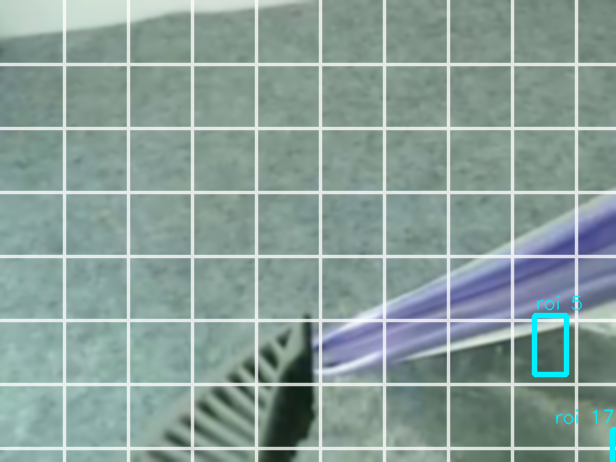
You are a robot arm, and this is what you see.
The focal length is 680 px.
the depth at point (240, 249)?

15.5 inches

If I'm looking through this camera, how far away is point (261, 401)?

4.2 inches

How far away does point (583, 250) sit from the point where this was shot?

6.1 inches

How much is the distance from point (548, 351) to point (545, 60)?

8.2 inches

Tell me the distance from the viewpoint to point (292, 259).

15.2 inches

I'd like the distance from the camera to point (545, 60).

17.4 inches

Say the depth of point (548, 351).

13.2 inches

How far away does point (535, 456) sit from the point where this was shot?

12.2 inches

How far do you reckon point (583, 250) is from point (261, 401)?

3.5 inches

